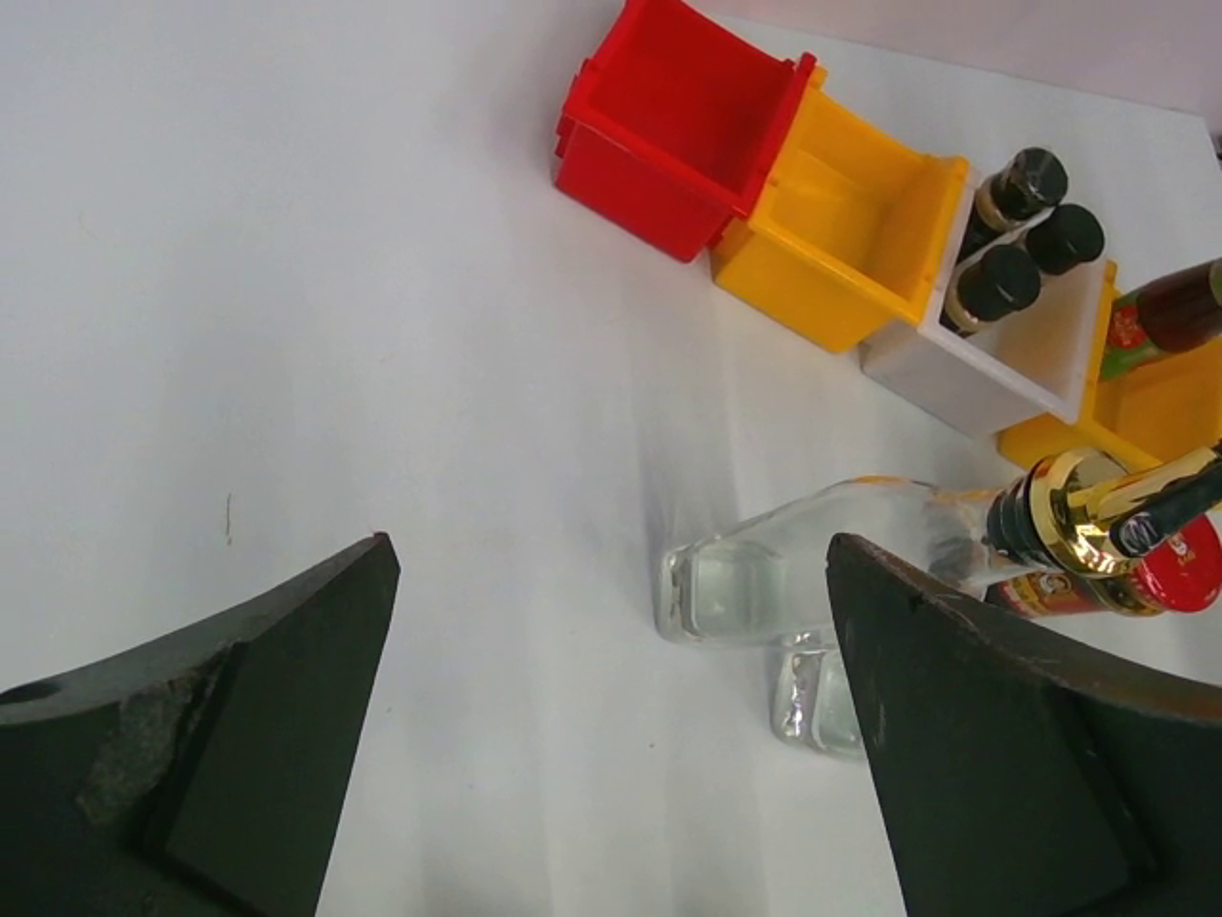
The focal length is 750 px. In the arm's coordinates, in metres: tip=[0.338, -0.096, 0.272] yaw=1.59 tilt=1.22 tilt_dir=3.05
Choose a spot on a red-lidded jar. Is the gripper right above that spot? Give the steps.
Red-lidded jar: pixel (1177, 577)
Where the gripper would land: (465, 650)
Error right in the image ≈ 0.335 m
Error up in the image ≈ 0.032 m
Image right, in the arm's axes = (cos(yaw), sin(yaw)) = (cos(1.59), sin(1.59)) = (-0.019, 1.000)
Image up, in the arm's axes = (-sin(yaw), cos(yaw)) = (-1.000, -0.019)
Move = error right × image right + error up × image up = 0.335 × (-0.019, 1.000) + 0.032 × (-1.000, -0.019) = (-0.038, 0.334) m
Goal = tip + move = (0.338, -0.096) + (-0.038, 0.334) = (0.300, 0.238) m
Distance to move = √((-0.038)² + 0.334²) = 0.336 m
Lined up (within 0.02 m)? 0.336 ≥ 0.02, so no
